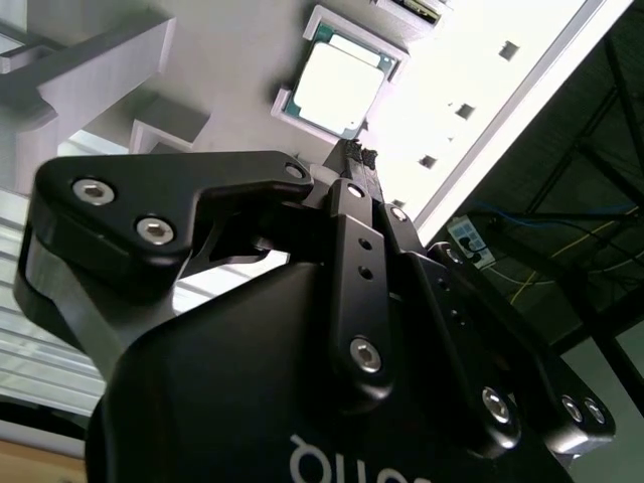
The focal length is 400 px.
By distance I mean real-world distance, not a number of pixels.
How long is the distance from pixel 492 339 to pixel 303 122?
0.172 meters

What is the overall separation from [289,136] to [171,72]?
0.079 meters

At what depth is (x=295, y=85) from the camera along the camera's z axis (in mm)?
226

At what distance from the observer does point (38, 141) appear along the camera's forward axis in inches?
4.68

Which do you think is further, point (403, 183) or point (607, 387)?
point (607, 387)

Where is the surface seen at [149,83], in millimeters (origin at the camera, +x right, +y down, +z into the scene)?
(-103, -95, 240)

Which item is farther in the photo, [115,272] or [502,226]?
[502,226]

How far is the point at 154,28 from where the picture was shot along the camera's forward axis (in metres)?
0.201

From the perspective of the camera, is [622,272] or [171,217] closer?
[171,217]

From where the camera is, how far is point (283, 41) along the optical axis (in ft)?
0.729

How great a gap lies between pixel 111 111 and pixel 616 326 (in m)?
1.329

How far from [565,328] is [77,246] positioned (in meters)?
1.834

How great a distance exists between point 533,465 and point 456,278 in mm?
53

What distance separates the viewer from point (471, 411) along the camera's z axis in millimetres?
71

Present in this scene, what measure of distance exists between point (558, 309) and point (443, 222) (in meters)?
1.466

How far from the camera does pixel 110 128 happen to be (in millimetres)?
262

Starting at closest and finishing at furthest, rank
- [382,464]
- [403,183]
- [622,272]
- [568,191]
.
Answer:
[382,464], [403,183], [568,191], [622,272]

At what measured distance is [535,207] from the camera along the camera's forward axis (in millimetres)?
1208

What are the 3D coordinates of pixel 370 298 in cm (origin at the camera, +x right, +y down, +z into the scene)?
(1.1, 1.2, 8.4)

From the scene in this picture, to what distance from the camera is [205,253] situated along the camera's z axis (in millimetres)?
102

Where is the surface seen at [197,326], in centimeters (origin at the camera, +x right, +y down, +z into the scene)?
(-2.0, 1.4, 6.7)

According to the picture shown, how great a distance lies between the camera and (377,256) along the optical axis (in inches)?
3.94

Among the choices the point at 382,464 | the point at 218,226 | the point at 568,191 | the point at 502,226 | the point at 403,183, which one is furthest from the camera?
the point at 502,226
